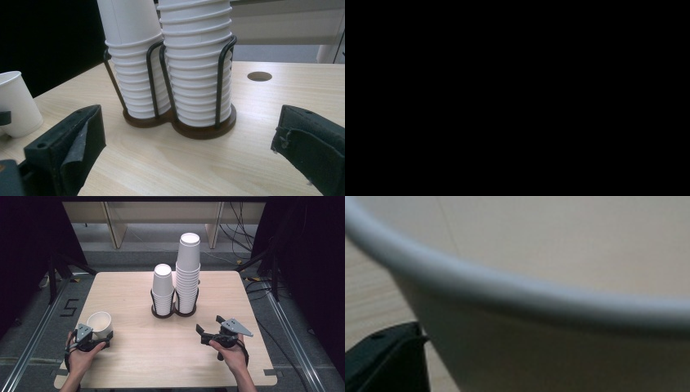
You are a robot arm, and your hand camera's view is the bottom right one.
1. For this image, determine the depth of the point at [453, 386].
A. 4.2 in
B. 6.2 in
B.
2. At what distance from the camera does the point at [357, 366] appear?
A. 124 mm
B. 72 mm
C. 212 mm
B.
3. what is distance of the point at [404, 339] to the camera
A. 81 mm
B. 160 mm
A.
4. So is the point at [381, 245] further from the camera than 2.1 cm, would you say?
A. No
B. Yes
B.
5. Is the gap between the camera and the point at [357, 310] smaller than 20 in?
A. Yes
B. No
A.
